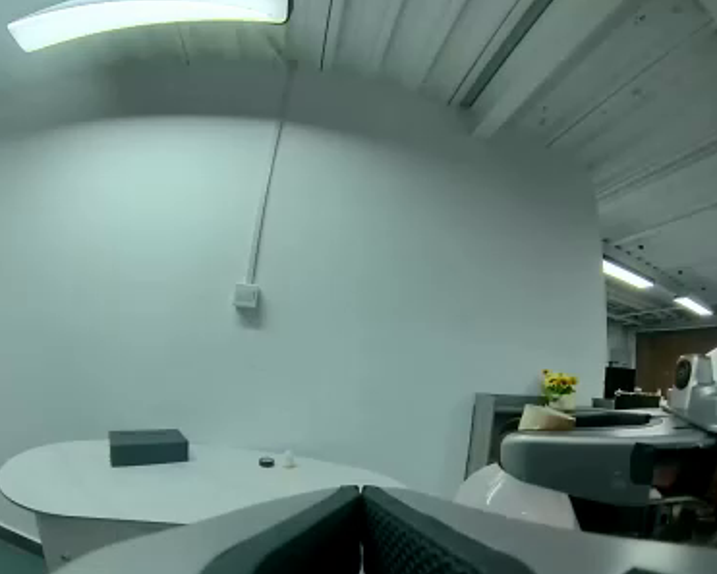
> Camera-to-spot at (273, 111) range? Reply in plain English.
1.35 m or so.
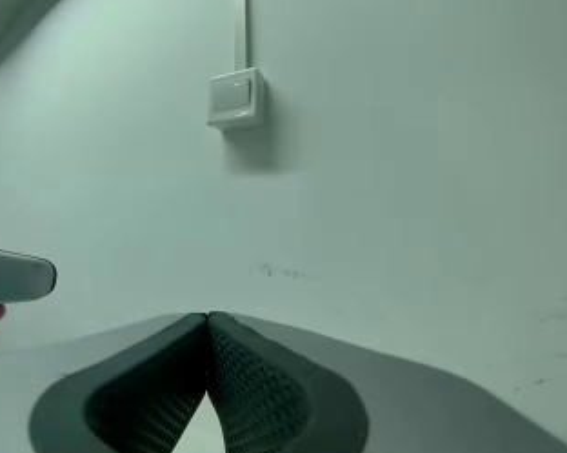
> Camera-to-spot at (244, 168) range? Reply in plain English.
0.44 m or so.
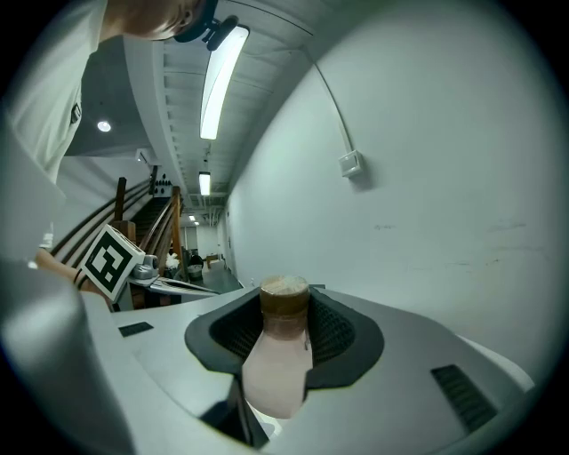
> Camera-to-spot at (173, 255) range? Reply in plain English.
2.19 m or so.
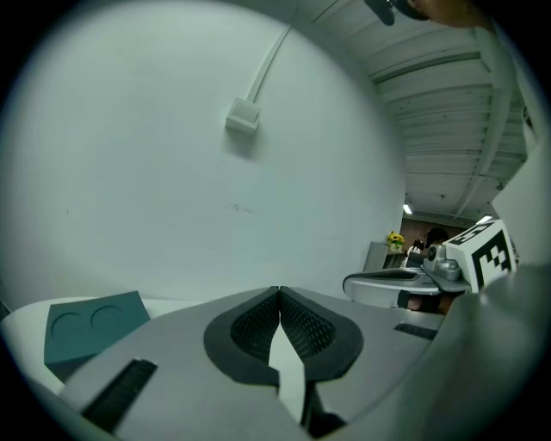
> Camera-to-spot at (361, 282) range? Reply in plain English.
0.12 m or so.
